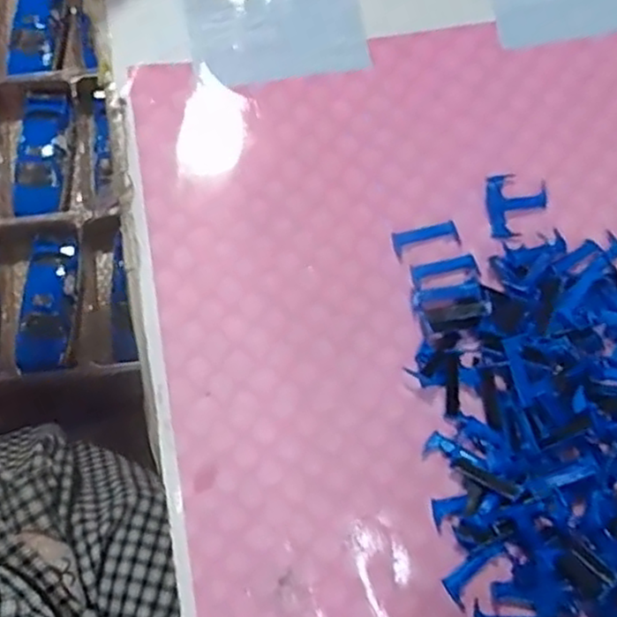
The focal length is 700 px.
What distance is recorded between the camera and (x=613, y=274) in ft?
1.331

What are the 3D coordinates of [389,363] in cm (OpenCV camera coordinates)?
(4.4, 3.0, 39.1)

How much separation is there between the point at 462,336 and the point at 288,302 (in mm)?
98

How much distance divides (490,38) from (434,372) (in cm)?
21.5

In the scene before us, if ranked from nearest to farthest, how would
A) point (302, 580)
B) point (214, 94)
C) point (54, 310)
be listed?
point (302, 580), point (214, 94), point (54, 310)

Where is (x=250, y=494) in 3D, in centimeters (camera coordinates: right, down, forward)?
(-3.2, 10.0, 37.3)

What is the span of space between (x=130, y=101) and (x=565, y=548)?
0.347 m

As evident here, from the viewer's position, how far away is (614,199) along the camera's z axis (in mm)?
427

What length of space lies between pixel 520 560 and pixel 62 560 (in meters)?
0.292

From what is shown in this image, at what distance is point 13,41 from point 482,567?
67.4 cm

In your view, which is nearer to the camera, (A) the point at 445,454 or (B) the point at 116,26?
(A) the point at 445,454

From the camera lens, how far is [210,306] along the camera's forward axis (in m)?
0.392

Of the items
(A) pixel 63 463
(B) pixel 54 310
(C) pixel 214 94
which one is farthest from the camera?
(B) pixel 54 310

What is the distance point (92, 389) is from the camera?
2.011ft

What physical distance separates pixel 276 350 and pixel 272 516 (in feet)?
0.293

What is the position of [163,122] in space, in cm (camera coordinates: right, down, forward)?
(-8.7, -11.1, 41.2)

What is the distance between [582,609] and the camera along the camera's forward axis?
0.368m

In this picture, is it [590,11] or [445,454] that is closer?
[445,454]

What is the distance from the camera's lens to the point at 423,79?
435mm

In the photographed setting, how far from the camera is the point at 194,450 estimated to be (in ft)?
1.225

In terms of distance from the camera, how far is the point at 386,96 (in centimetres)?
42.9

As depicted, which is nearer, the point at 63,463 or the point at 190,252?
the point at 190,252

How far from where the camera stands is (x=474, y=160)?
42.3cm
